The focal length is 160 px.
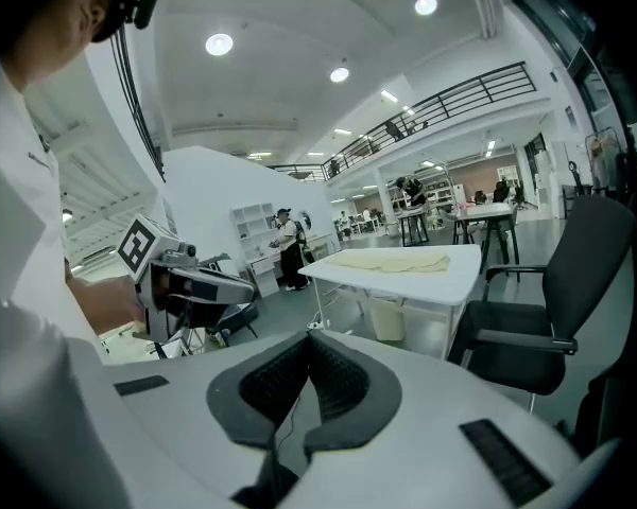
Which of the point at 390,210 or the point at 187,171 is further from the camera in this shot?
the point at 390,210

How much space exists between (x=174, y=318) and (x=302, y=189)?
4.62 metres

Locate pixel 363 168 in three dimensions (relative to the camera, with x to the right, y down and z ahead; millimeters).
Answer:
(1657, -3122, 5301)

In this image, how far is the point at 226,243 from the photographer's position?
2.99 meters

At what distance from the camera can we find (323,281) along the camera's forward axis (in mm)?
3111

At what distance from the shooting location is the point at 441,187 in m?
3.90

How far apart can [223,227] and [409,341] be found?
3496 millimetres

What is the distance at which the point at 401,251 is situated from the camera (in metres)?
1.06

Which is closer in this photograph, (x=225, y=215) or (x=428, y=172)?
(x=225, y=215)

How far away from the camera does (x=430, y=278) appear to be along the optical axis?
1.996 feet

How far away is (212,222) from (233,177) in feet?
3.71

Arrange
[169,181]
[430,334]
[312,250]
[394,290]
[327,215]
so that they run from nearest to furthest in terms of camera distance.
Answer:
[394,290], [430,334], [169,181], [312,250], [327,215]

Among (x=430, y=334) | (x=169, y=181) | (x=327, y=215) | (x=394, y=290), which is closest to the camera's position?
(x=394, y=290)

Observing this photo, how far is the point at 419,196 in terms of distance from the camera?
3389mm

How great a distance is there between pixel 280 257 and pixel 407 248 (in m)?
2.57

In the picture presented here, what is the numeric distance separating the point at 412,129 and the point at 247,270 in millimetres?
6012

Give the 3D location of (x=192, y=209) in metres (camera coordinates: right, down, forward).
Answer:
(-2.507, -0.896, 2.625)

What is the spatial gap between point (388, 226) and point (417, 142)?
2.82 m

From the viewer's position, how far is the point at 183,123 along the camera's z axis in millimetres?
3597

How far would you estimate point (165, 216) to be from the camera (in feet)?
6.45

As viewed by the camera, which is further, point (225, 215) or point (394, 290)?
point (225, 215)

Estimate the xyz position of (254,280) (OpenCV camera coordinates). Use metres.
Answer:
(-1.258, 0.517, 2.998)

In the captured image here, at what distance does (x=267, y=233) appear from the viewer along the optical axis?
3.52m
